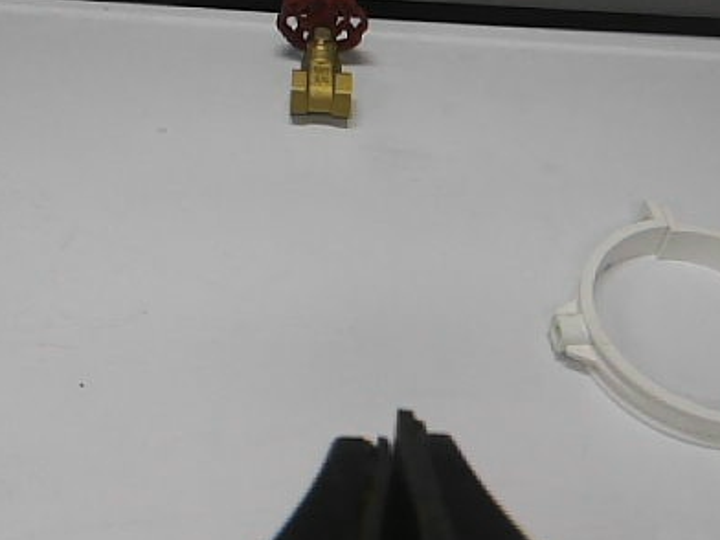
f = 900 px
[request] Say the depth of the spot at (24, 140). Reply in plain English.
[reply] Estimated at 48 centimetres.
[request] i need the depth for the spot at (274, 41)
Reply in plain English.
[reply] About 56 centimetres.
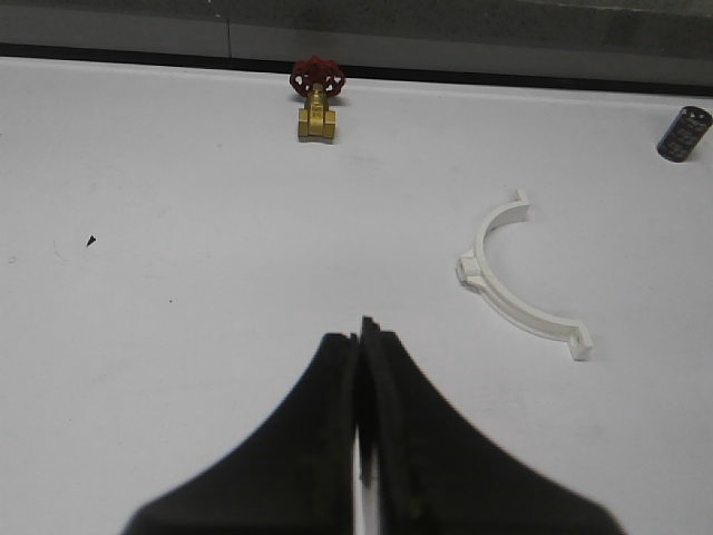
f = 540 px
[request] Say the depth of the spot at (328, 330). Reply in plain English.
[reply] Estimated at 38 centimetres.
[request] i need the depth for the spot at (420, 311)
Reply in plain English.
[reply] About 40 centimetres.
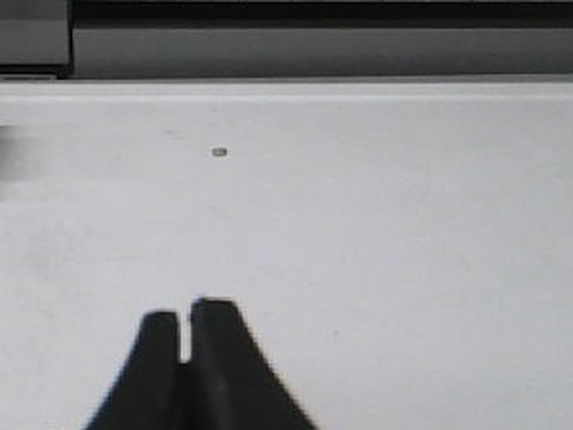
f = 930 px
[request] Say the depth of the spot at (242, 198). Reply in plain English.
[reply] Estimated at 47 centimetres.
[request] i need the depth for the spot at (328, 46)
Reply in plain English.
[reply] About 59 centimetres.
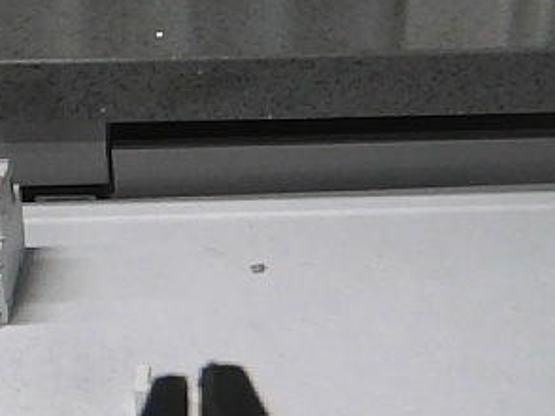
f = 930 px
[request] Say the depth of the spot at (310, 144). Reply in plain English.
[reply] Estimated at 59 centimetres.
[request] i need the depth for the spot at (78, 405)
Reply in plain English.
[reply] About 41 centimetres.
